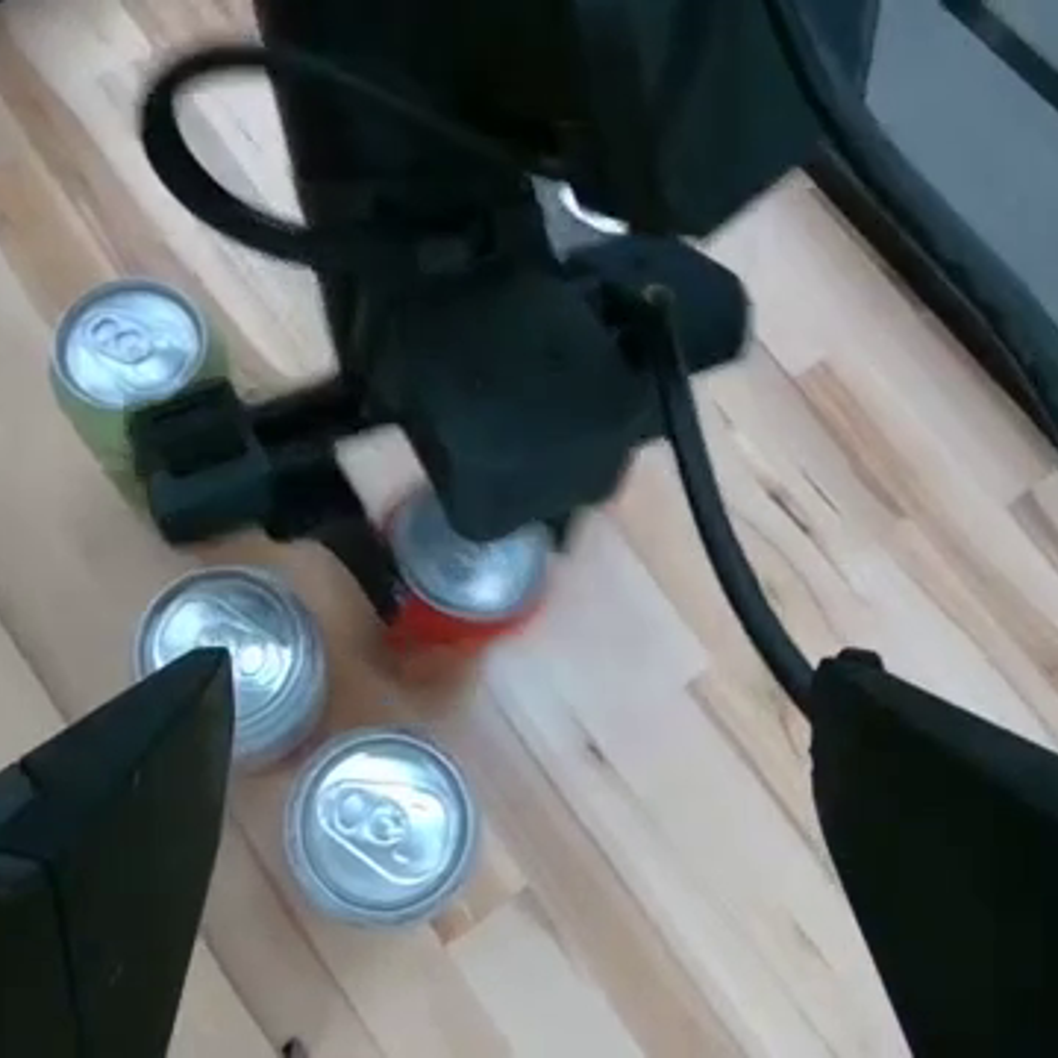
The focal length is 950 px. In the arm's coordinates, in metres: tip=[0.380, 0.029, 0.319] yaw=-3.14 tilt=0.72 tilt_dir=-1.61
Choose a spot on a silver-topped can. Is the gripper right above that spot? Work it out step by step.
Silver-topped can: at (380, 806)
Where the gripper would land: (451, 817)
Gap right in the picture ≈ -0.022 m
Gap up in the picture ≈ 0.003 m
Picture right, in the arm's axes = (cos(yaw), sin(yaw)) = (cos(-3.14), sin(-3.14)) = (-1.000, -0.002)
Picture up, in the arm's axes = (-sin(yaw), cos(yaw)) = (0.002, -1.000)
Move = gap right × picture right + gap up × picture up = -0.022 × (-1.000, -0.002) + 0.003 × (0.002, -1.000) = (0.022, -0.003) m
Goal = tip + move = (0.380, 0.029) + (0.022, -0.003) = (0.402, 0.026) m
Distance to move = √(0.022² + (-0.003)²) = 0.022 m
Lined up (within 0.02 m)? 0.022 ≥ 0.02, so no
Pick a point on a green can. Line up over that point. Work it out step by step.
Green can: at (139, 351)
Where the gripper would land: (451, 817)
Gap right in the picture ≈ -0.114 m
Gap up in the picture ≈ 0.160 m
Picture right, in the arm's axes = (cos(yaw), sin(yaw)) = (cos(-3.14), sin(-3.14)) = (-1.000, -0.002)
Picture up, in the arm's axes = (-sin(yaw), cos(yaw)) = (0.002, -1.000)
Move = gap right × picture right + gap up × picture up = -0.114 × (-1.000, -0.002) + 0.160 × (0.002, -1.000) = (0.114, -0.160) m
Goal = tip + move = (0.380, 0.029) + (0.114, -0.160) = (0.494, -0.131) m
Distance to move = √(0.114² + (-0.160)²) = 0.196 m
Lined up to begin with (within 0.02 m)? 0.196 ≥ 0.02, so no
